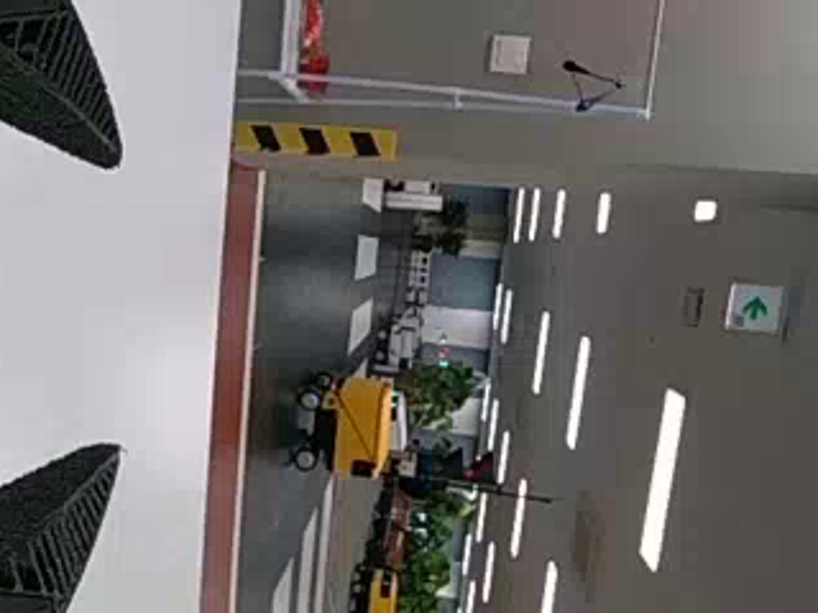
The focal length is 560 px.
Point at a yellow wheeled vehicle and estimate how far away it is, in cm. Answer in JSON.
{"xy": [348, 402], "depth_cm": 439.2}
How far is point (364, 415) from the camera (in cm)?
435.5
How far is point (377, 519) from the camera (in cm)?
1195.8
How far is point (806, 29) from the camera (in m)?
1.72
